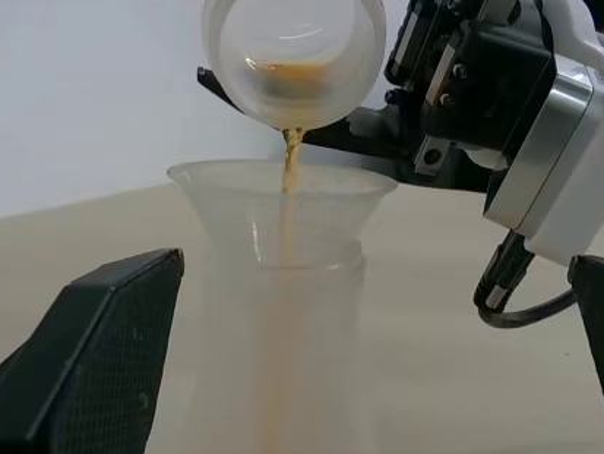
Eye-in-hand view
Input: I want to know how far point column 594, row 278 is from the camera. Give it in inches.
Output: 3.7 in
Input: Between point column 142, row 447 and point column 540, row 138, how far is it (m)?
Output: 0.123 m
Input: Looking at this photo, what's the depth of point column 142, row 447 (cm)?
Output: 8.1 cm
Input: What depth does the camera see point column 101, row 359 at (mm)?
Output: 68 mm
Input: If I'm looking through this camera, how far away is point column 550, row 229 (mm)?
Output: 156 mm
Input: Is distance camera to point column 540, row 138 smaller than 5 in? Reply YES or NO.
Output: NO
